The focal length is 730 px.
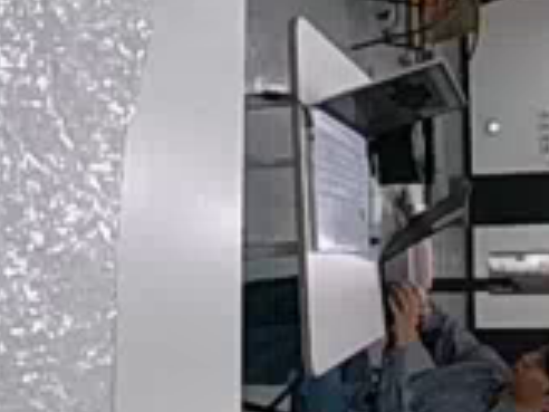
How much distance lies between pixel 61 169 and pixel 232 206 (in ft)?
0.892

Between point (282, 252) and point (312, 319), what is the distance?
181mm

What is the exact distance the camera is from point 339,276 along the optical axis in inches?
52.68

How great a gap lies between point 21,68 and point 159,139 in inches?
7.02

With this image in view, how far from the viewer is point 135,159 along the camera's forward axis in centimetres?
51.0

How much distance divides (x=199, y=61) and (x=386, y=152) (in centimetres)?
110.1

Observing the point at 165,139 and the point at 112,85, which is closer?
the point at 112,85

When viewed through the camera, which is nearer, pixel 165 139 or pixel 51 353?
pixel 51 353

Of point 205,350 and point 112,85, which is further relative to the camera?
point 205,350

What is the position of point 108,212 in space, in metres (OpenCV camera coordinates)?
(-0.088, 0.004, 0.420)

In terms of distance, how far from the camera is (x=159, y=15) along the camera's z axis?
21.64 inches

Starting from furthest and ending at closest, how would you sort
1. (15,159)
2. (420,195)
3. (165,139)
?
(420,195) > (165,139) > (15,159)

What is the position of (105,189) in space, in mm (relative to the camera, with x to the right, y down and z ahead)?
(-89, -9, 420)

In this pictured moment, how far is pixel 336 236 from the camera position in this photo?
1.313 meters

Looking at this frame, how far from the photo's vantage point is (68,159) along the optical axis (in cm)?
39.5

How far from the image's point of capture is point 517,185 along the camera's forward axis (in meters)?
7.601

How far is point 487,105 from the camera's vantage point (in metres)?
7.624

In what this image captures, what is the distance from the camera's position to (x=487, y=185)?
25.294 feet

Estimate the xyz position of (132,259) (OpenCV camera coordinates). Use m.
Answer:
(-0.090, 0.036, 0.499)

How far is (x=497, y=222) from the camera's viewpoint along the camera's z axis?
7.680 m

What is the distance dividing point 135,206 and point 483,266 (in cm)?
765.0

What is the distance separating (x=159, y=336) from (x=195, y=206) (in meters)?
0.111

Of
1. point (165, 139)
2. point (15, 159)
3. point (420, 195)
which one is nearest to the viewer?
point (15, 159)
